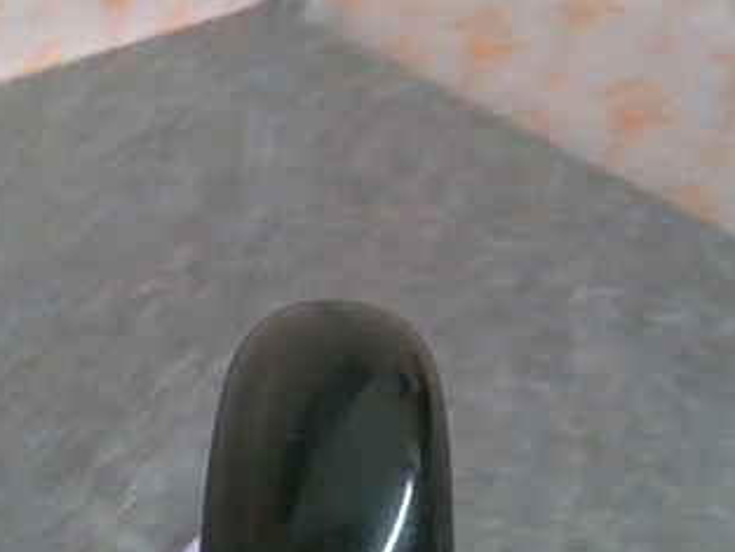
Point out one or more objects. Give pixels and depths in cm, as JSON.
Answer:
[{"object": "black case", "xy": [325, 534], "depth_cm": 6.5}]

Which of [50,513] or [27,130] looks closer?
[50,513]

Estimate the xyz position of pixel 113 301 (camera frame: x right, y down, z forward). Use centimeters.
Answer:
(-13.2, 1.3, 47.2)

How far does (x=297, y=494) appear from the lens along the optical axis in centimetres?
6.6

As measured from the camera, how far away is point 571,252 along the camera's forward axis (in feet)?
2.02

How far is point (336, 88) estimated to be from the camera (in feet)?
2.40

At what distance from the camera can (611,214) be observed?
0.67 m

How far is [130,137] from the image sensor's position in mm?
603

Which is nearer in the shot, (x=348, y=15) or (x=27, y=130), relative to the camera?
(x=27, y=130)

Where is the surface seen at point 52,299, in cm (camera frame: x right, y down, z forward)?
(-16.1, 1.2, 46.3)

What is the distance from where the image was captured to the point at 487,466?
17.48 inches

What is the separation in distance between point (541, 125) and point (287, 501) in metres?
0.77

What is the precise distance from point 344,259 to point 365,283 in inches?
0.88

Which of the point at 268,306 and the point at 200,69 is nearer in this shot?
the point at 268,306

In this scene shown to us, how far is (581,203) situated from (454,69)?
215mm

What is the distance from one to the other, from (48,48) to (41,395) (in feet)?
1.18

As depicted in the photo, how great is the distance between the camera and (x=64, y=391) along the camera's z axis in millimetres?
416

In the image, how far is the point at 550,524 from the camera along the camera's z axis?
16.73 inches
